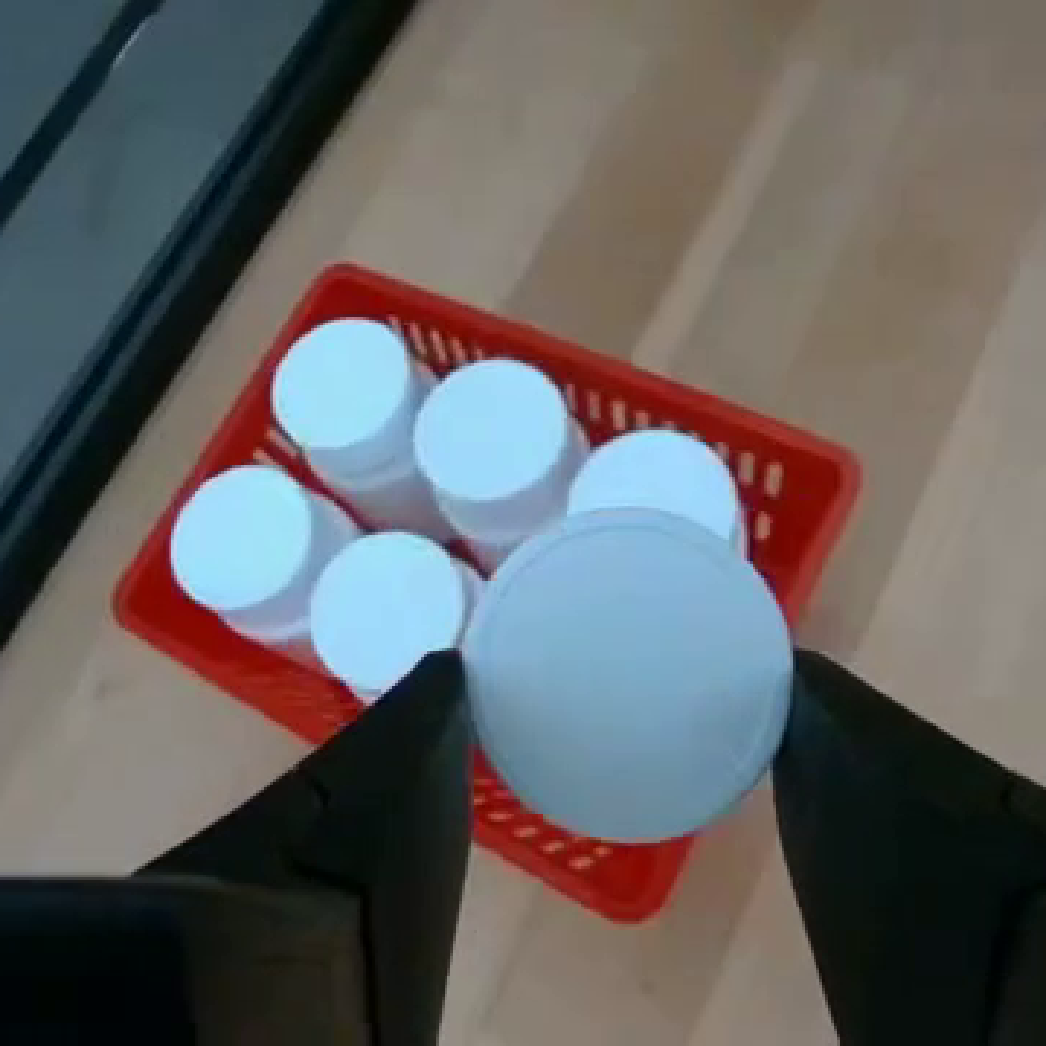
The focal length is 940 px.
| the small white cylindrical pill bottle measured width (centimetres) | 3.3 |
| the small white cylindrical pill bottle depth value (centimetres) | 9.5 |
